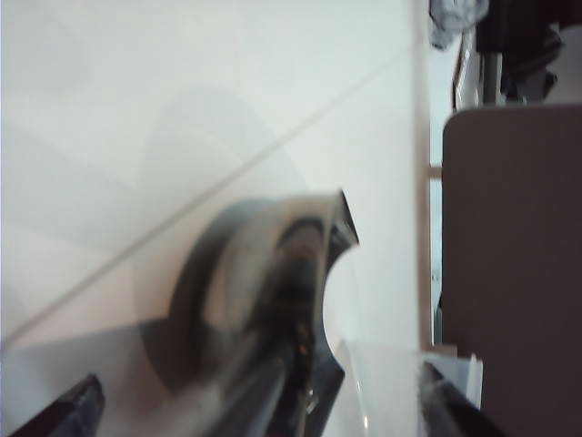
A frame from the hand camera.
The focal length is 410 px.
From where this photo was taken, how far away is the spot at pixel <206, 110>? 7 inches
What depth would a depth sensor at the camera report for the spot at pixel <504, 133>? 23 inches
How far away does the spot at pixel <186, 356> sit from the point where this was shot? 7 inches
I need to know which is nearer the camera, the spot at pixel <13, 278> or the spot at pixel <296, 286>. the spot at pixel <13, 278>
